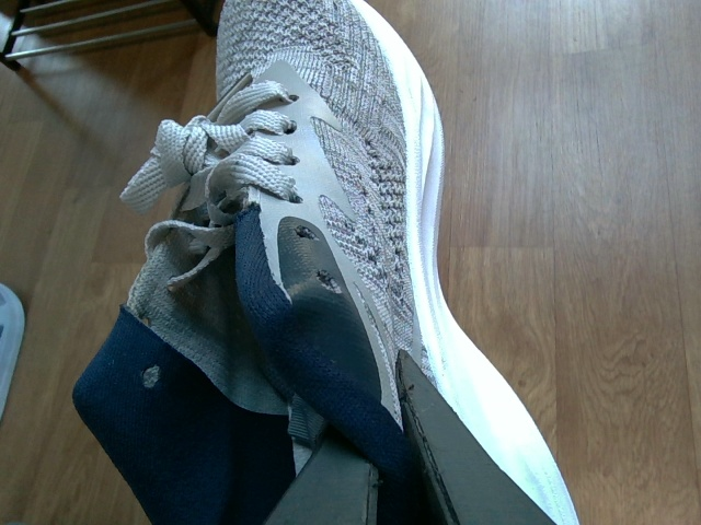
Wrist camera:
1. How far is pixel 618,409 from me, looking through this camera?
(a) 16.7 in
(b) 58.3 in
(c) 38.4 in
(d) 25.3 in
a
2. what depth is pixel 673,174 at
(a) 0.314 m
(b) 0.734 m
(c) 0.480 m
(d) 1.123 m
c
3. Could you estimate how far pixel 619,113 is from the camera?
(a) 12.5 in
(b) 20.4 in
b
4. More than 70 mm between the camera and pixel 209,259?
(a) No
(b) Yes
b
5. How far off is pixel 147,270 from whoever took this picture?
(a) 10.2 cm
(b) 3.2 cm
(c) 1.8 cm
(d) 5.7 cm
a
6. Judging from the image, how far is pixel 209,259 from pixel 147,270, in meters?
0.015 m
